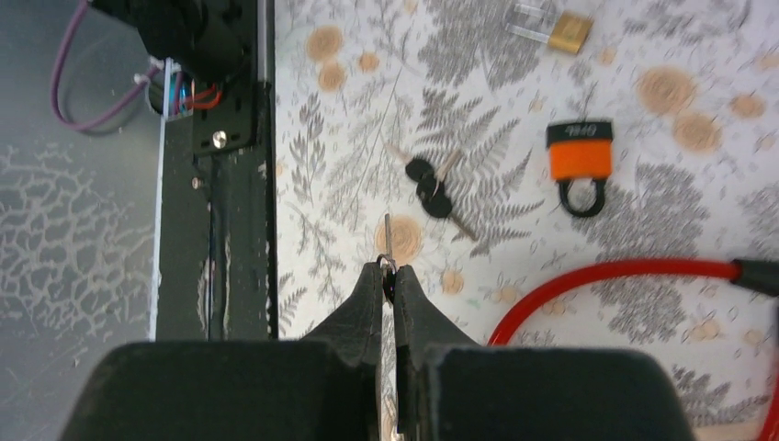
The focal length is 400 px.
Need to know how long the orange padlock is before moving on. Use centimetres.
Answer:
7.0 centimetres.
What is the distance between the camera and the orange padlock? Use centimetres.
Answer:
29.0 centimetres.
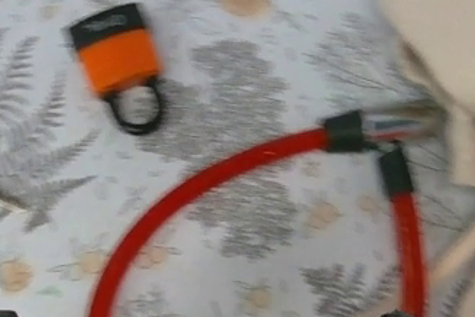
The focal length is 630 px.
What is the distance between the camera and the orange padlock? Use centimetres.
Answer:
34.7 centimetres.
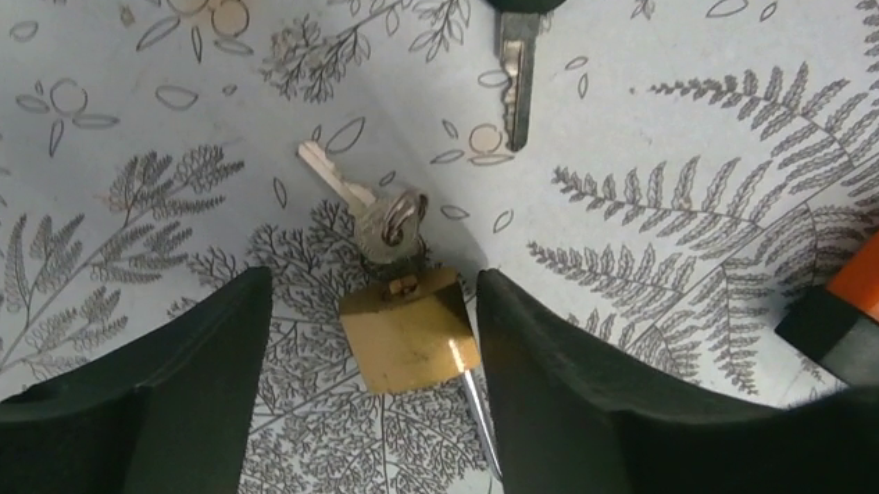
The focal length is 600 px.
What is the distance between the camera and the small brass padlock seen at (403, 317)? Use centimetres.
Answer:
13.9 centimetres.
